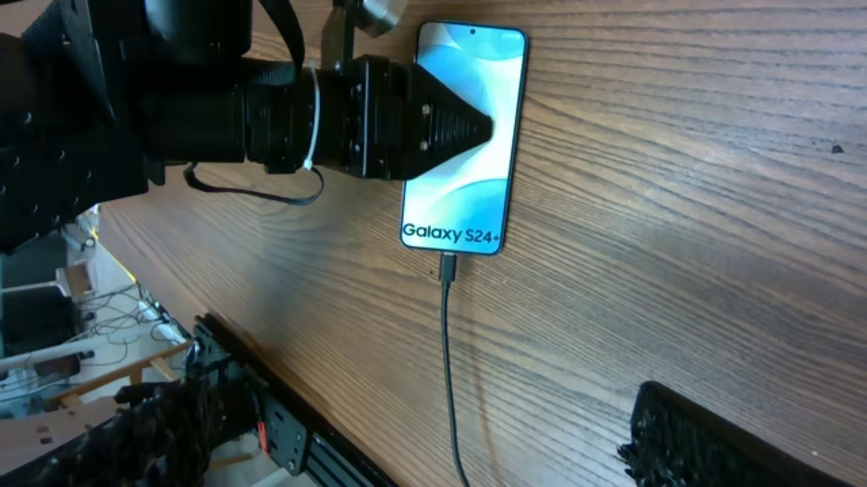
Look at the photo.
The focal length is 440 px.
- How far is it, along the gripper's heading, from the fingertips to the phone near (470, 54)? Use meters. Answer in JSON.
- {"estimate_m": 0.269}
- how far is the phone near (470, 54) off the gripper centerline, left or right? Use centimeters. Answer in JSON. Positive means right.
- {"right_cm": 2.8}
